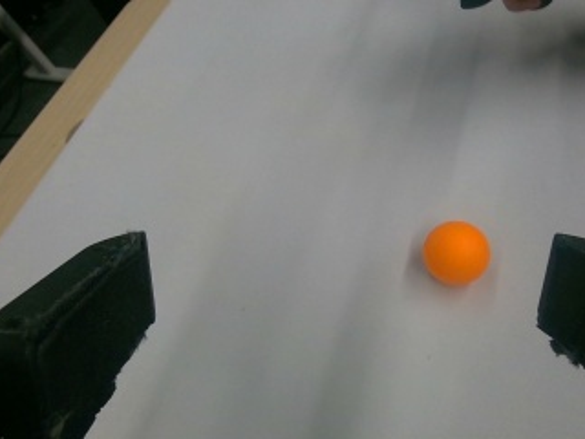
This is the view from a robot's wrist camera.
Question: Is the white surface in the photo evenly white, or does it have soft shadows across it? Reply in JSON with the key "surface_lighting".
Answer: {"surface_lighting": "soft shadows"}

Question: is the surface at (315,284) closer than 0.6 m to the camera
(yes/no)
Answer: yes

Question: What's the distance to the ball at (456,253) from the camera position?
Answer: 0.235 m

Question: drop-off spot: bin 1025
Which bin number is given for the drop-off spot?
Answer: The drop-off spot is bin 1025.

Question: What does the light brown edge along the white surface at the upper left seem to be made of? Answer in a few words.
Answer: Light-coloured wood

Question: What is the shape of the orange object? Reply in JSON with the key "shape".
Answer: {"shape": "sphere"}

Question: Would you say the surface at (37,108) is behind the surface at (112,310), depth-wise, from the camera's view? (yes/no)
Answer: yes

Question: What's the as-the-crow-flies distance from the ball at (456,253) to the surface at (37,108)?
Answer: 1.894 m

